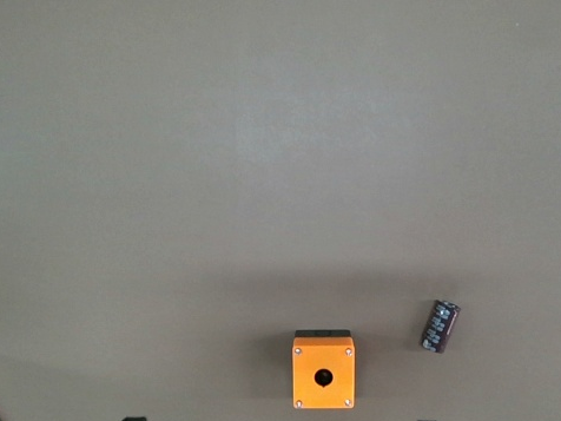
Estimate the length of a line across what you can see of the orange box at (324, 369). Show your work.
Actual size ≈ 7.2 cm
Opposite edges: (292, 369), (354, 369)
Apparent size = 354 − 292 = 62 px
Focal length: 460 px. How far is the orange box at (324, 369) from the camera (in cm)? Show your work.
Depth = focal length × actual size / apparent size = 460 × 7.2 / 62 = 53.4 cm
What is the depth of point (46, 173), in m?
0.553
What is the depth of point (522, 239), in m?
0.570
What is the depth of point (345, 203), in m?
0.561
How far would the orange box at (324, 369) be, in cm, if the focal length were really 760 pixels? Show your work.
Depth = focal length × actual size / apparent size = 760 × 7.2 / 62 = 88.3 cm
